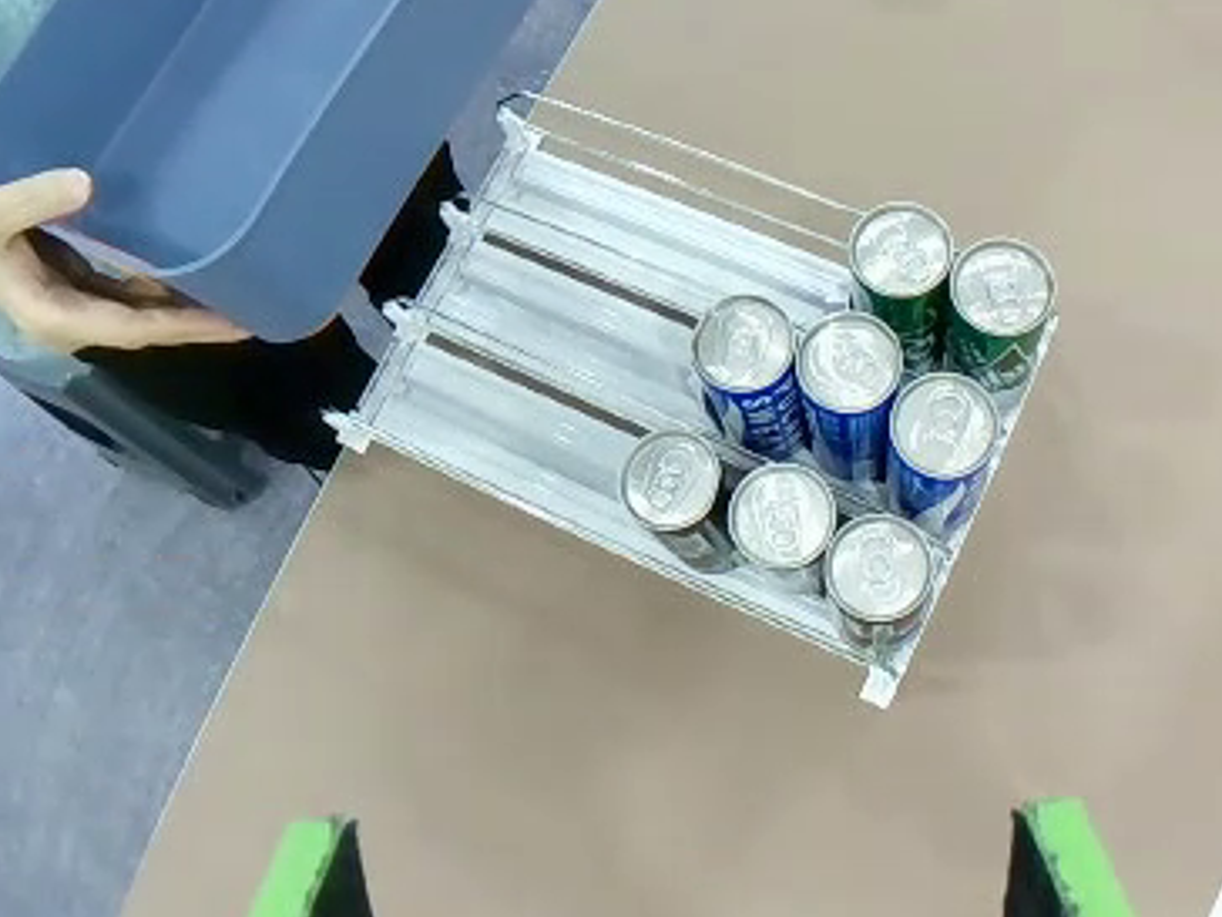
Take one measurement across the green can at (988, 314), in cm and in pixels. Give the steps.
Real size ~ 4.8 cm
Edge pixels: (952, 312), (1049, 318)
Apparent size = sqrt((1049 - 952)**2 + (318 - 312)**2) = 97 px
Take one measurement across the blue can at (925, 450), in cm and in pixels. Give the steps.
Real size ~ 4.6 cm
Edge pixels: (891, 445), (987, 461)
Apparent size = sqrt((987 - 891)**2 + (461 - 445)**2) = 97 px
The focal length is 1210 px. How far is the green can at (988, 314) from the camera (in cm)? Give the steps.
Depth = focal length * real size / apparent size = 1210 * 4.8 / 97 = 59.9 cm
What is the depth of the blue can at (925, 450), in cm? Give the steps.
Depth = focal length * real size / apparent size = 1210 * 4.6 / 97 = 57.4 cm
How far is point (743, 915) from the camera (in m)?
0.65
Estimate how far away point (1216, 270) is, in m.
0.70
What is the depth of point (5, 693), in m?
1.70
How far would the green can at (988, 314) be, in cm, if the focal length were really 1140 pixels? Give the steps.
Depth = focal length * real size / apparent size = 1140 * 4.8 / 97 = 56.4 cm
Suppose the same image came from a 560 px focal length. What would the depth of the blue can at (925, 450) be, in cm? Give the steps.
Depth = focal length * real size / apparent size = 560 * 4.6 / 97 = 26.6 cm
